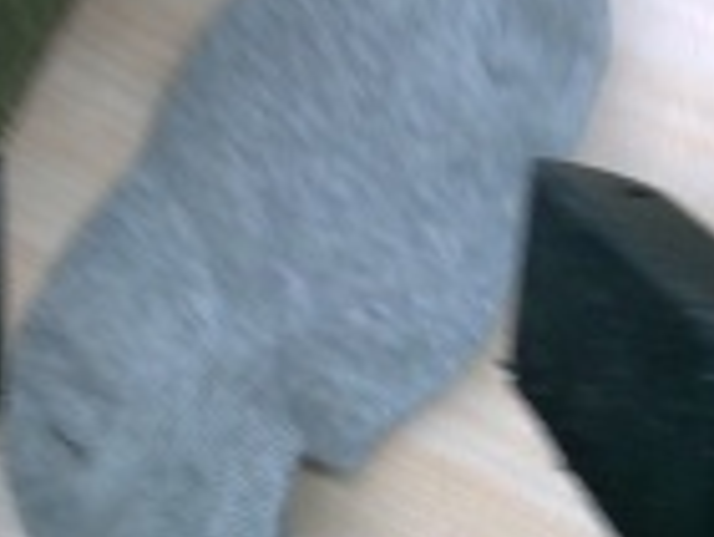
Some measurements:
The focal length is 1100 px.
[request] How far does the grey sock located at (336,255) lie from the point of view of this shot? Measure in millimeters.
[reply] Around 204 millimeters.
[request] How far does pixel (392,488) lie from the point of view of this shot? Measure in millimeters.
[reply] Around 218 millimeters.
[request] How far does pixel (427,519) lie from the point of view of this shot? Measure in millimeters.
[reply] Around 218 millimeters.
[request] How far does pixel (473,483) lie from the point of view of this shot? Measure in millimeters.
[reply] Around 219 millimeters.
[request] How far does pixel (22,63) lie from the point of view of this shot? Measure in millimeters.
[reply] Around 195 millimeters.
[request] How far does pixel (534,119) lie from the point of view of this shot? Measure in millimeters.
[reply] Around 212 millimeters.
